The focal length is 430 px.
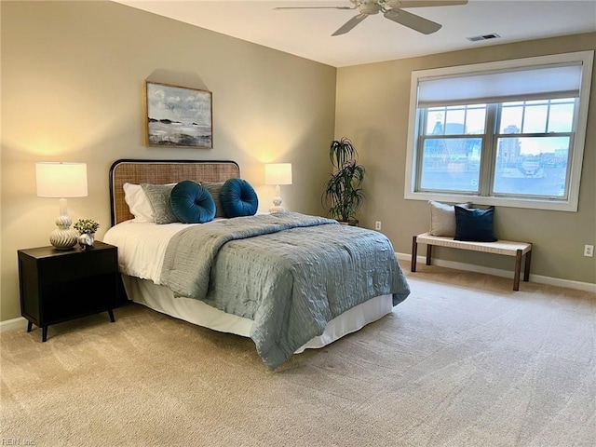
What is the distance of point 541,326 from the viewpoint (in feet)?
11.2

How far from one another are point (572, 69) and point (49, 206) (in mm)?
5059

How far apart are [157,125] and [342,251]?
7.25 ft

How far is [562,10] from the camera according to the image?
142 inches

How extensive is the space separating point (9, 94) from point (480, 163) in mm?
4705

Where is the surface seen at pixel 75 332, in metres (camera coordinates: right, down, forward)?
(-1.63, 0.80, 3.13)

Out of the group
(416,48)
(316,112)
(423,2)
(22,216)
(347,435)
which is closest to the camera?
(347,435)

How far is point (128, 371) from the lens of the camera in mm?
2584

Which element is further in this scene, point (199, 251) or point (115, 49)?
point (115, 49)

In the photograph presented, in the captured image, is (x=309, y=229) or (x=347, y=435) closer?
(x=347, y=435)

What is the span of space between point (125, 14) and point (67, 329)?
2.65m

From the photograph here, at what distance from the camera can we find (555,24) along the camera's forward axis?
3.98m

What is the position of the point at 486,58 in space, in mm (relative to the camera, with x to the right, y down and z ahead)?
(2124, -1862, 4805)

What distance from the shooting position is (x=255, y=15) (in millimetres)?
3893

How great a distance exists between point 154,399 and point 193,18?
3.36 m

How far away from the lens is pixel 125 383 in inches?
96.1

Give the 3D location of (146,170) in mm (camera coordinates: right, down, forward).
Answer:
(-1402, -488, 3953)

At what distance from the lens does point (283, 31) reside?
436cm

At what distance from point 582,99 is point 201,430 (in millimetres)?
4595

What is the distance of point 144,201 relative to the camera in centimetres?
373

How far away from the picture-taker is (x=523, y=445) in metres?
1.96

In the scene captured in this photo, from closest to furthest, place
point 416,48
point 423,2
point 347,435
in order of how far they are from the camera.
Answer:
point 347,435
point 423,2
point 416,48

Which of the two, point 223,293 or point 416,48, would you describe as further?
point 416,48
